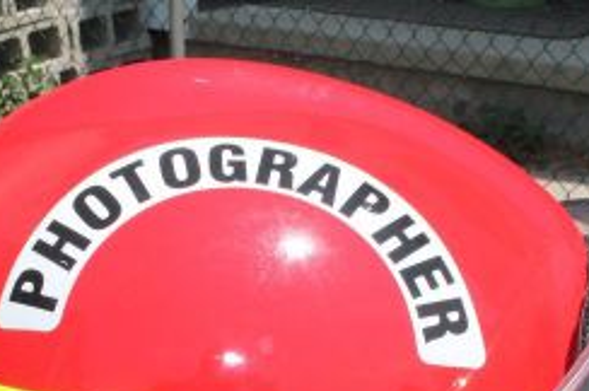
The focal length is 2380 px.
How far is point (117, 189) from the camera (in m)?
0.910
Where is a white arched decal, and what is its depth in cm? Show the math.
Pixel: (257, 172)
Edges: (49, 216), (450, 254)
Span in the image = √((450 - 49)² + (254 - 216)²) = 403 px
Real span ≈ 15.3 cm
Distance from the camera = focal length · real span / span in the image = 2380 · 15.3 / 403 = 90.4 cm
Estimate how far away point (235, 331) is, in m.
0.879
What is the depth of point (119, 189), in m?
0.910
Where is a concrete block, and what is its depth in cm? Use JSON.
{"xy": [10, 54], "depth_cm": 313.5}
